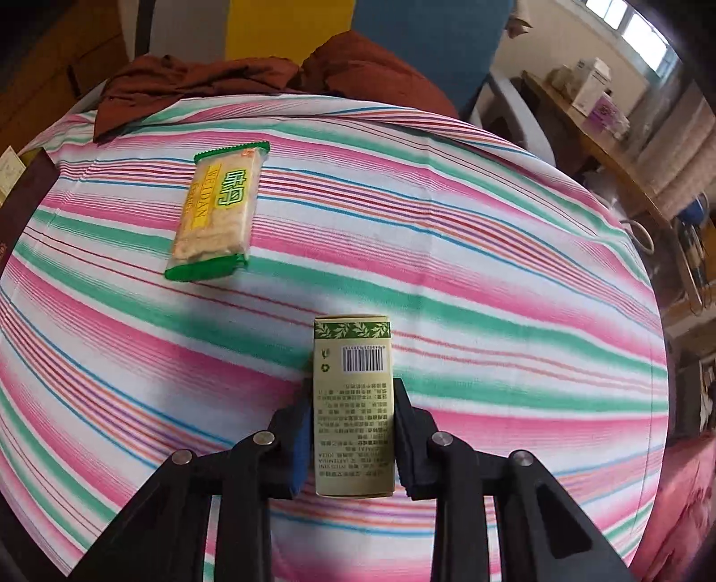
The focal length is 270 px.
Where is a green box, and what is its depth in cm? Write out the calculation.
Pixel: (351, 403)
Opposite edges: (312, 407), (394, 406)
Size in pixels = √((394 - 312)² + (407 - 406)²) = 82 px
True size ≈ 3.1 cm
Distance = focal length × true size / size in pixels = 270 × 3.1 / 82 = 10.2 cm
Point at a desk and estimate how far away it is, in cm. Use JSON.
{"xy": [448, 233], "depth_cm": 16.8}
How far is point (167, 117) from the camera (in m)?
0.190
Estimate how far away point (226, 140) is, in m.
0.181
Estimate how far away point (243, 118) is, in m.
0.194
